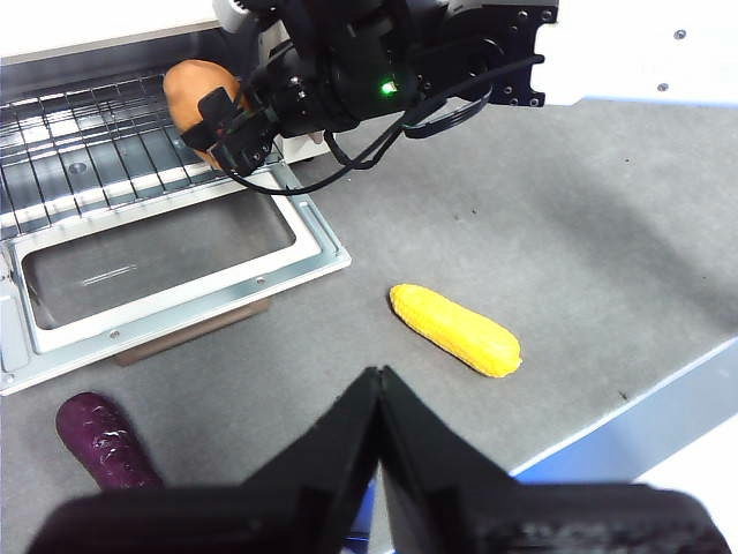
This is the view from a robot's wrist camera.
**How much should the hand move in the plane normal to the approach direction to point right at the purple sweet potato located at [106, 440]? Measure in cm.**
Go 19.5 centimeters to the left and 17.0 centimeters down.

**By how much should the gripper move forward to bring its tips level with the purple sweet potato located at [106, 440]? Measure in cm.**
20.7 centimeters along the approach axis.

